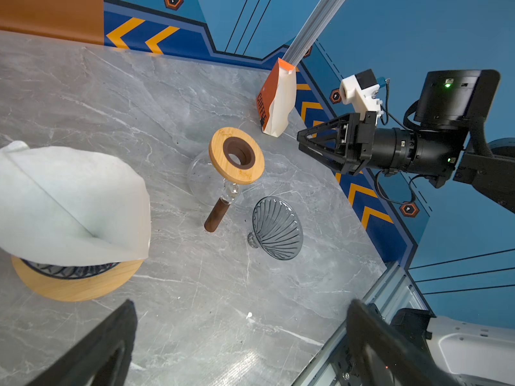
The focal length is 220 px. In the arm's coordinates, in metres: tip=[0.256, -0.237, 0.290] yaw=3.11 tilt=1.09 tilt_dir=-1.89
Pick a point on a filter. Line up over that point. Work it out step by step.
Filter: at (52, 203)
Where the gripper would land: (143, 327)
Error right in the image ≈ -0.115 m
Error up in the image ≈ 0.085 m
Image right, in the arm's axes = (cos(yaw), sin(yaw)) = (cos(3.11), sin(3.11)) = (-1.000, 0.032)
Image up, in the arm's axes = (-sin(yaw), cos(yaw)) = (-0.032, -1.000)
Move = error right × image right + error up × image up = -0.115 × (-1.000, 0.032) + 0.085 × (-0.032, -1.000) = (0.112, -0.089) m
New position = tip + move = (0.256, -0.237) + (0.112, -0.089) = (0.368, -0.326) m
Distance to move = √(0.112² + (-0.089)²) = 0.143 m
Lined up before moving (within 0.02 m)? 0.143 ≥ 0.02, so no
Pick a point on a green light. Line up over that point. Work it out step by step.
Green light: at (447, 85)
Where the gripper would land: (143, 327)
Error right in the image ≈ 0.245 m
Error up in the image ≈ 0.230 m
Image right, in the arm's axes = (cos(yaw), sin(yaw)) = (cos(3.11), sin(3.11)) = (-1.000, 0.032)
Image up, in the arm's axes = (-sin(yaw), cos(yaw)) = (-0.032, -1.000)
Move = error right × image right + error up × image up = 0.245 × (-1.000, 0.032) + 0.230 × (-0.032, -1.000) = (-0.252, -0.222) m
New position = tip + move = (0.256, -0.237) + (-0.252, -0.222) = (0.004, -0.459) m
Distance to move = √((-0.252)² + (-0.222)²) = 0.336 m
Lined up before moving (within 0.02 m)? 0.336 ≥ 0.02, so no
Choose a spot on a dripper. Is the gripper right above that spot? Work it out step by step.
Dripper: at (276, 227)
Where the gripper would land: (143, 327)
Error right in the image ≈ 0.206 m
Error up in the image ≈ 0.161 m
Image right, in the arm's axes = (cos(yaw), sin(yaw)) = (cos(3.11), sin(3.11)) = (-1.000, 0.032)
Image up, in the arm's axes = (-sin(yaw), cos(yaw)) = (-0.032, -1.000)
Move = error right × image right + error up × image up = 0.206 × (-1.000, 0.032) + 0.161 × (-0.032, -1.000) = (-0.211, -0.154) m
New position = tip + move = (0.256, -0.237) + (-0.211, -0.154) = (0.045, -0.391) m
Distance to move = √((-0.211)² + (-0.154)²) = 0.261 m
Lined up (within 0.02 m)? 0.261 ≥ 0.02, so no
